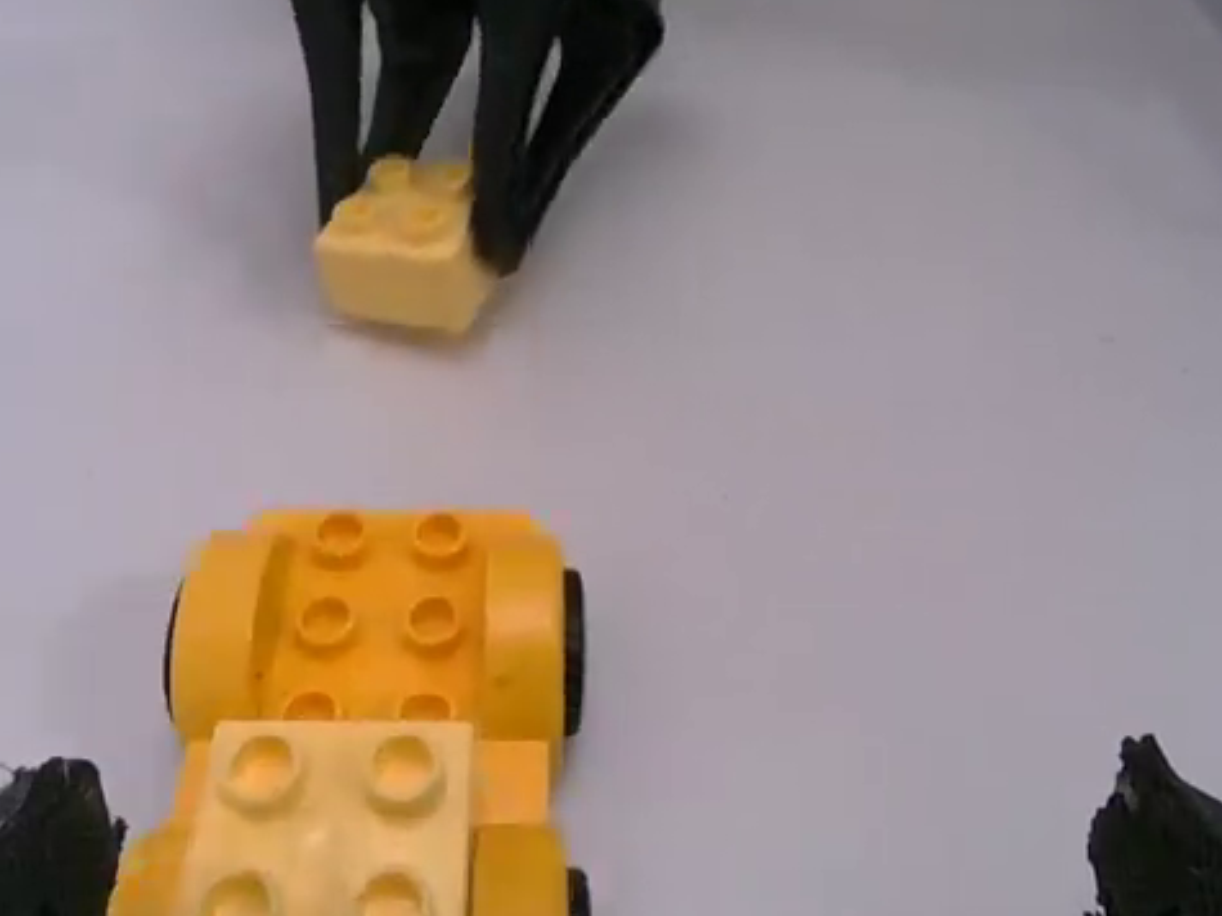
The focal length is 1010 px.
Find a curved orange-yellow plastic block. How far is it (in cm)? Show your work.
Pixel: (317, 616)
Edges: (176, 623), (565, 629)
Size in the image = sqrt((565 - 176)^2 + (629 - 623)^2) = 389 px
Physical size ≈ 5.5 cm
Depth = focal length * physical size / size in the image = 1010 * 5.5 / 389 = 14.3 cm
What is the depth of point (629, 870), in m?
0.152
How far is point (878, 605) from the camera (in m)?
0.187
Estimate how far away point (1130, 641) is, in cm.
18.4
